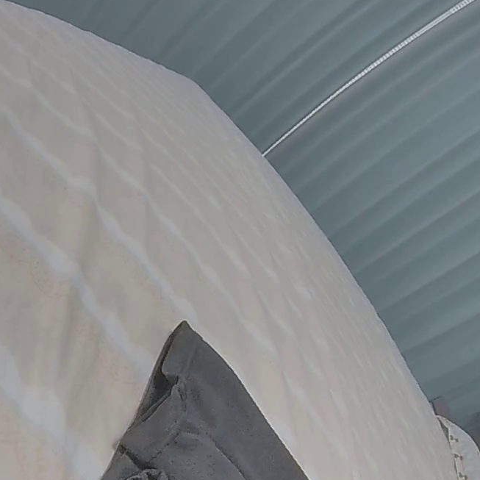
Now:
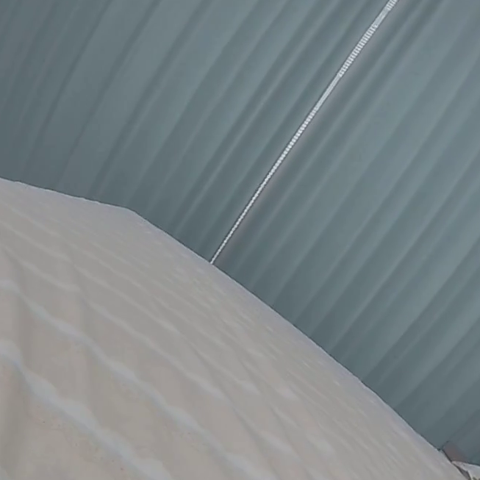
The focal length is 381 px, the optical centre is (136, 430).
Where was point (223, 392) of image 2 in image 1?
[249, 270]
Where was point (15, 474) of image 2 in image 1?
[88, 277]
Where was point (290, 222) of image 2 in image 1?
[353, 137]
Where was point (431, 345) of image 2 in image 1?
[454, 302]
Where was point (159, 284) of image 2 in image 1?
[210, 162]
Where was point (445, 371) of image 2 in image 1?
[459, 331]
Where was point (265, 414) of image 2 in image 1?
[279, 300]
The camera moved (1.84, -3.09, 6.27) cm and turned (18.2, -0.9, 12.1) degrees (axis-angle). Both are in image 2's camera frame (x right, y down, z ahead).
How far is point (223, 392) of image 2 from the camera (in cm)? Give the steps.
Same point in image 1: (249, 270)
Lens distortion: too large to triangulate
Depth by eye ≈ 36.7 cm
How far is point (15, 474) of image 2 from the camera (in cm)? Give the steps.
Same point in image 1: (88, 277)
Lens distortion: too large to triangulate
Depth by eye ≈ 16.5 cm
